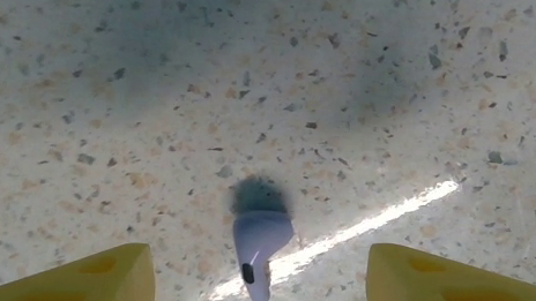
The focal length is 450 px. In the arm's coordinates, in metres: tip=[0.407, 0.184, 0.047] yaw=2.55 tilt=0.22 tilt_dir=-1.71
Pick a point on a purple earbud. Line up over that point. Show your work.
Purple earbud: pixel (259, 242)
Going straight down, the gripper lands at: (271, 191)
Error right in the picture ≈ -0.002 m
Error up in the picture ≈ -0.009 m
Picture right, in the arm's axes = (cos(yaw), sin(yaw)) = (cos(2.55), sin(2.55)) = (-0.830, 0.558)
Picture up, in the arm's axes = (-sin(yaw), cos(yaw)) = (-0.558, -0.830)
Move = error right * picture right + error up * picture up = -0.002 * (-0.830, 0.558) + (-0.009) * (-0.558, -0.830) = (0.007, 0.006) m
Target = tip + move = (0.407, 0.184) + (0.007, 0.006) = (0.414, 0.190) m
Length of the move = sqrt(0.007^2 + 0.006^2) = 0.009 m
Already lined up (within 0.02 m)? 0.009 < 0.02, so yes
